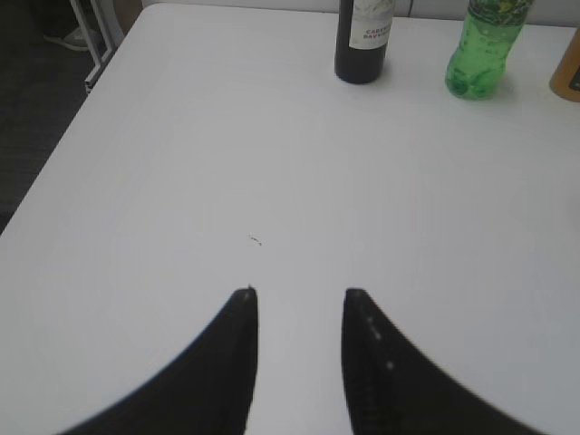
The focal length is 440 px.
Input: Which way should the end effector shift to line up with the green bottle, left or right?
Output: right
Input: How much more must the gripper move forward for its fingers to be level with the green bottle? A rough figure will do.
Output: 37 cm
